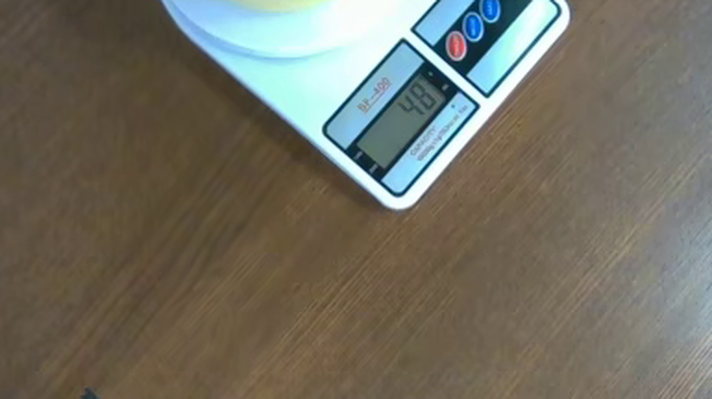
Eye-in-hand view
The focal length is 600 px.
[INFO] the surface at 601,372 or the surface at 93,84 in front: the surface at 601,372
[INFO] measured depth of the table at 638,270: 0.32 m
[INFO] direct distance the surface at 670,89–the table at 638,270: 0.11 m
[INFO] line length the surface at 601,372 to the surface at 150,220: 0.26 m
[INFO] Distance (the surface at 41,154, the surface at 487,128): 0.25 m
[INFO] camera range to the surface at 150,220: 0.34 m
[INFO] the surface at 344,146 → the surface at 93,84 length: 0.15 m
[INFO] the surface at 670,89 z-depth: 0.33 m
